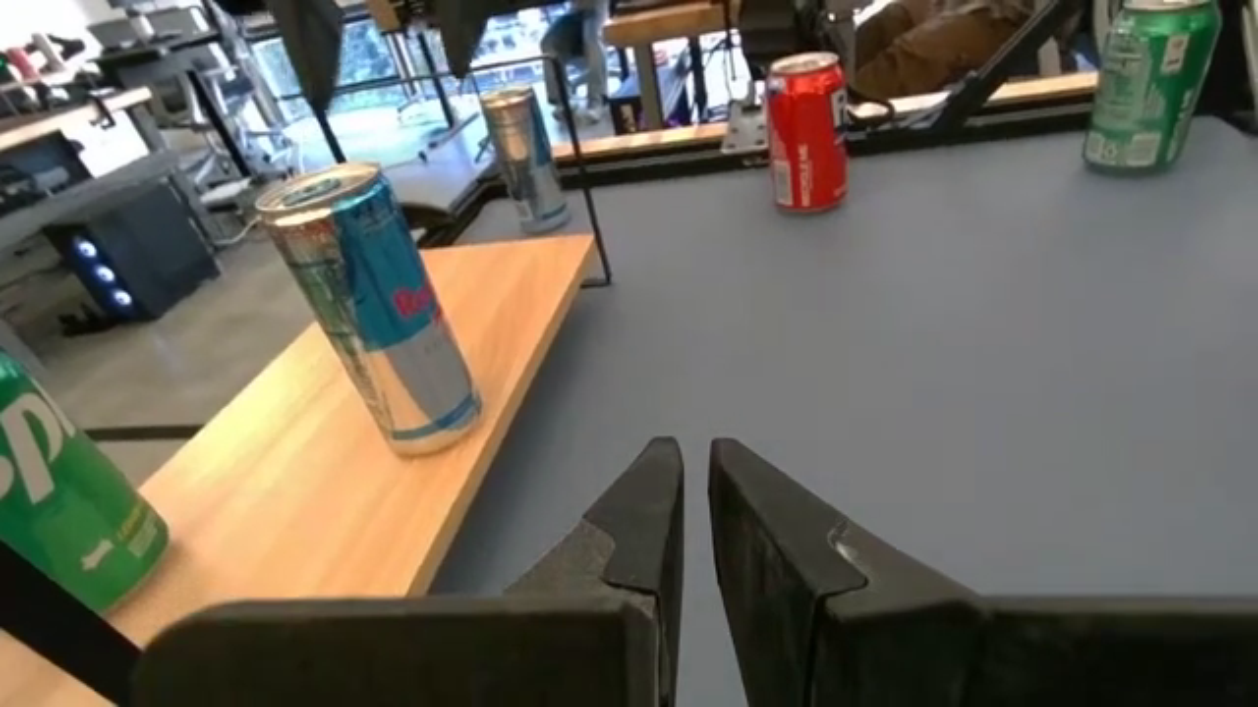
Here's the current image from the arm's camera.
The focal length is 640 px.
Q1. Sanity check: how long is the blue-and-silver Red Bull can near (329, 213) really? Answer in a sentence.
A1. The longest side of the blue-and-silver Red Bull can near (329, 213) is approximately 0.139 m.

Q2. How far does the blue-and-silver Red Bull can near (329, 213) lie from the point of view of this shot? Answer in a sentence.
A2. In this image, the depth of the blue-and-silver Red Bull can near (329, 213) is roughly 0.253 m.

Q3. Determine the physical width of the blue-and-silver Red Bull can near (329, 213). Answer in a sentence.
A3. Edge to edge, the blue-and-silver Red Bull can near (329, 213) spans 0.050 m.

Q4. Please report the distance between the lens and the slim blue-and-silver can near (508, 105). Answer in a sentence.
A4. The range from the camera to the slim blue-and-silver can near (508, 105) is 0.584 m.

